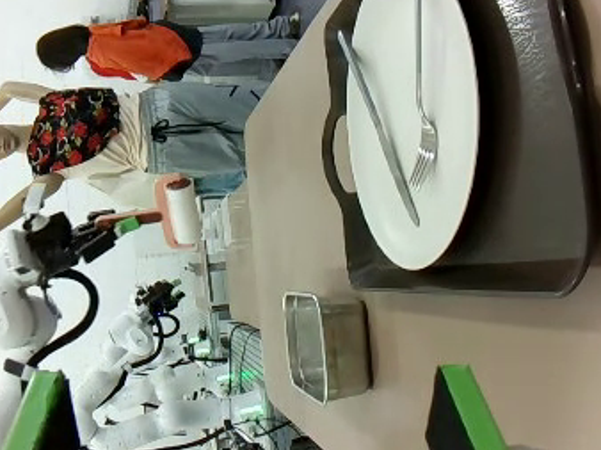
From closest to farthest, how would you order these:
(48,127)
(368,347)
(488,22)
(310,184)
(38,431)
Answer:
(38,431) < (488,22) < (368,347) < (310,184) < (48,127)

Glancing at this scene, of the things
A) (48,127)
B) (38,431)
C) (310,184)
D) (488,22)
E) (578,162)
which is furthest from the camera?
(48,127)

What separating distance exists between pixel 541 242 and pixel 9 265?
83.6 centimetres

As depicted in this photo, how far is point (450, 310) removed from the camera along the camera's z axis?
523 mm

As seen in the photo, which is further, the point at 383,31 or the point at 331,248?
the point at 331,248

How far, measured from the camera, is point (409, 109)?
53.6 centimetres

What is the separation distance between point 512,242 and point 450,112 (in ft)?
0.352

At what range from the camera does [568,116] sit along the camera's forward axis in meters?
0.348

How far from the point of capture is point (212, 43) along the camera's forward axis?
4146 millimetres

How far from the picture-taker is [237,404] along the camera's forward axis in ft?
7.687

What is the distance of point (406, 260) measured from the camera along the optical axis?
1.781ft

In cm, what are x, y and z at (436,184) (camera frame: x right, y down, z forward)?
(10.6, -3.2, 49.7)

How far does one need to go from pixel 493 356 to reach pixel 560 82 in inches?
8.18

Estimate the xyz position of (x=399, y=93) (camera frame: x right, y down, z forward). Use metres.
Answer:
(0.087, -0.114, 0.552)

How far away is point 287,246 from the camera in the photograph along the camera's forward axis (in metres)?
1.082

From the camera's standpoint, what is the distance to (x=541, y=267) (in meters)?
0.381

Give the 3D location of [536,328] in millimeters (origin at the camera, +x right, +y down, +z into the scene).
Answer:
(155, 68, 403)

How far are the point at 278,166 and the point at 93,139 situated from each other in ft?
3.476

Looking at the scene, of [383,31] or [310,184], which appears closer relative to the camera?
[383,31]

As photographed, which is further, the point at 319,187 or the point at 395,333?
the point at 319,187

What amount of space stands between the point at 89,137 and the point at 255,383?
1.137 metres

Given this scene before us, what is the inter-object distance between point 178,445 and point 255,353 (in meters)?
0.520

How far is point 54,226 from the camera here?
0.983 meters
